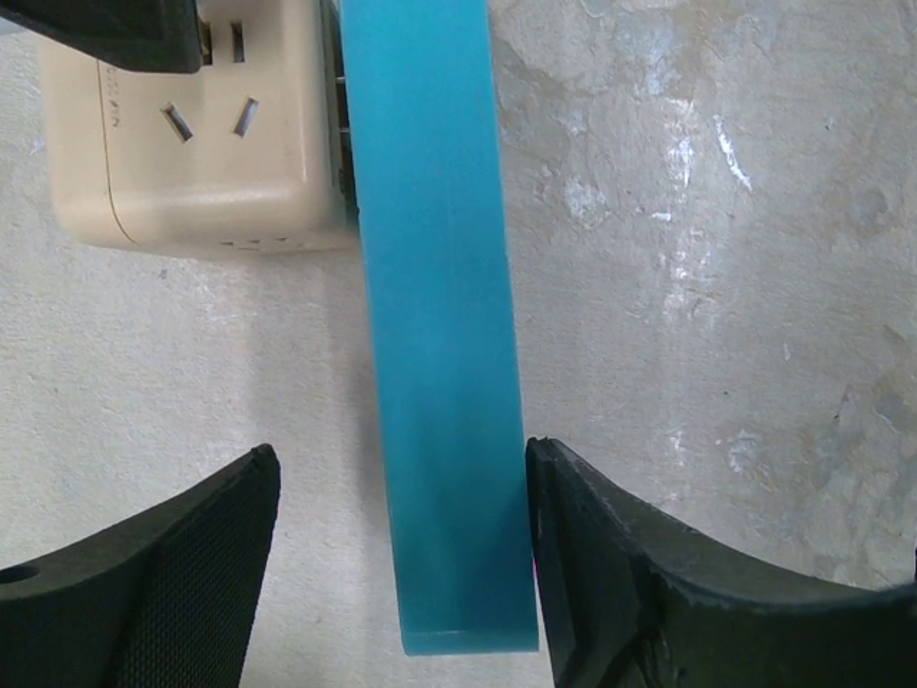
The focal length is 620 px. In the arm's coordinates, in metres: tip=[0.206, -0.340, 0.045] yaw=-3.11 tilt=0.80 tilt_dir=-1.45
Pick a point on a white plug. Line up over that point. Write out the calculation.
White plug: pixel (199, 158)
Where the gripper would land: (410, 450)
Gap right in the image: about -0.038 m
Gap up in the image: about 0.062 m
Image right, in the arm's axes = (cos(yaw), sin(yaw)) = (cos(-3.11), sin(-3.11)) = (-1.000, -0.032)
Image up, in the arm's axes = (-sin(yaw), cos(yaw)) = (0.032, -1.000)
Move = gap right * image right + gap up * image up = -0.038 * (-1.000, -0.032) + 0.062 * (0.032, -1.000) = (0.040, -0.061) m
New position = tip + move = (0.206, -0.340) + (0.040, -0.061) = (0.246, -0.401) m
Distance to move = sqrt(0.040^2 + (-0.061)^2) = 0.073 m
Lined up before moving (within 0.02 m)? 0.073 >= 0.02, so no
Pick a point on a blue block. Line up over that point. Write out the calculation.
Blue block: pixel (414, 42)
Where the gripper would land: (410, 450)
Gap right in the image: about 0.004 m
Gap up in the image: about 0.087 m
Image right, in the arm's axes = (cos(yaw), sin(yaw)) = (cos(-3.11), sin(-3.11)) = (-1.000, -0.032)
Image up, in the arm's axes = (-sin(yaw), cos(yaw)) = (0.032, -1.000)
Move = gap right * image right + gap up * image up = 0.004 * (-1.000, -0.032) + 0.087 * (0.032, -1.000) = (-0.001, -0.087) m
New position = tip + move = (0.206, -0.340) + (-0.001, -0.087) = (0.205, -0.427) m
Distance to move = sqrt((-0.001)^2 + (-0.087)^2) = 0.087 m
Lined up before moving (within 0.02 m)? 0.087 >= 0.02, so no
